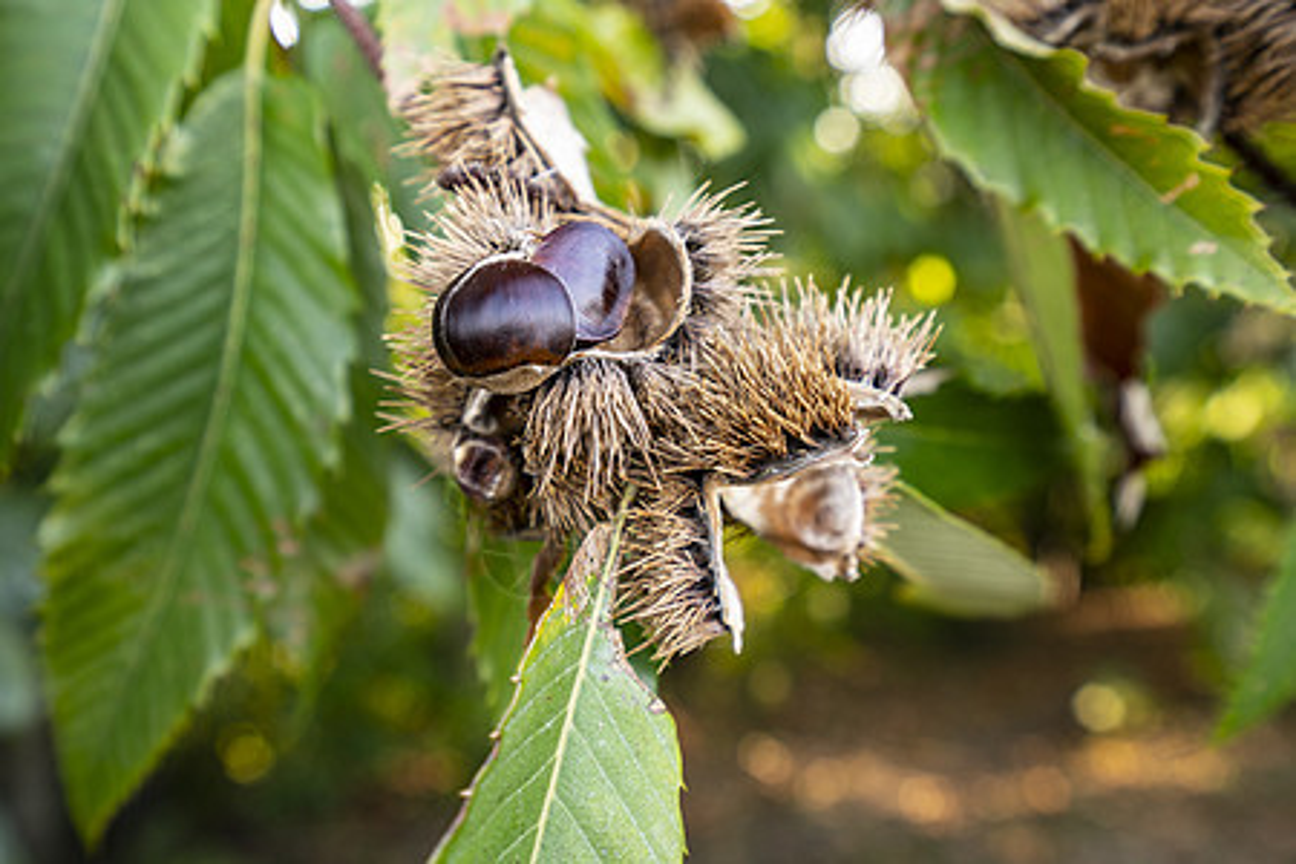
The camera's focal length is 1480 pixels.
### What's the distance from my viewpoint to the green leaf located at (194, 433)?
Roughly 27.6 cm.

